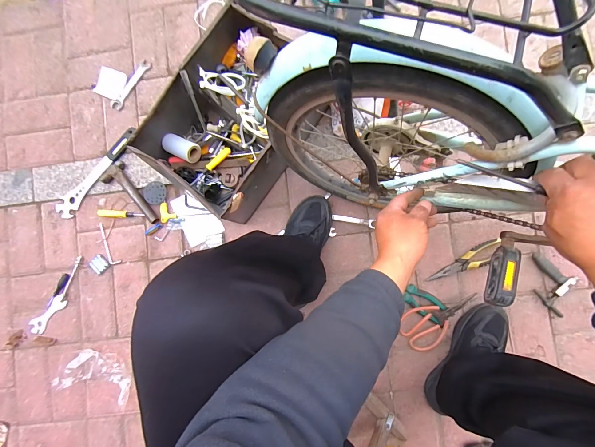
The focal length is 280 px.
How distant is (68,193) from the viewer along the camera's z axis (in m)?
0.795

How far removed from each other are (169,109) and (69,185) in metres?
0.390

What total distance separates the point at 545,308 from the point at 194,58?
0.996 m

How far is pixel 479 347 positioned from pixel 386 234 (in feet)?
1.365

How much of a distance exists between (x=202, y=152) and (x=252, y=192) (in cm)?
22.0

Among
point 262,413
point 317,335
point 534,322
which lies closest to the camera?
point 262,413

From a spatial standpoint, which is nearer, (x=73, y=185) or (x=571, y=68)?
(x=571, y=68)

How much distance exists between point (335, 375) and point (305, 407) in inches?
1.56

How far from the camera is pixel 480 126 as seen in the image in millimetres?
348

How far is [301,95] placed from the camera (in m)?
0.389

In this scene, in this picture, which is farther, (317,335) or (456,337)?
(456,337)

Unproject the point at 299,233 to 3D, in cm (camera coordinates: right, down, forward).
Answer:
(0.7, 2.5, 67.2)

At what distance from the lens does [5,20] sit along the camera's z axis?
81.6 centimetres

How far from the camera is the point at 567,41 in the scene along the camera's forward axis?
11.28 inches

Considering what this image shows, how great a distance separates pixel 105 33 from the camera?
798 mm

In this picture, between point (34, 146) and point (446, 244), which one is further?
point (34, 146)

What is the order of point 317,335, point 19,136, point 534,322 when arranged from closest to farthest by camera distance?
point 317,335 → point 534,322 → point 19,136

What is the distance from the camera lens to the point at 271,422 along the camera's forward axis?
0.712 ft

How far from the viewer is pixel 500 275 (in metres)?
0.436

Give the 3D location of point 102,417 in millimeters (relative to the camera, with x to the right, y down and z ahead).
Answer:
(-510, 510, 749)

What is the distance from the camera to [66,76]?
2.630 feet

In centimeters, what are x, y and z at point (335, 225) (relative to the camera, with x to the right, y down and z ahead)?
(10.1, 0.7, 73.5)

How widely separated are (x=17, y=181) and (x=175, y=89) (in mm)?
547
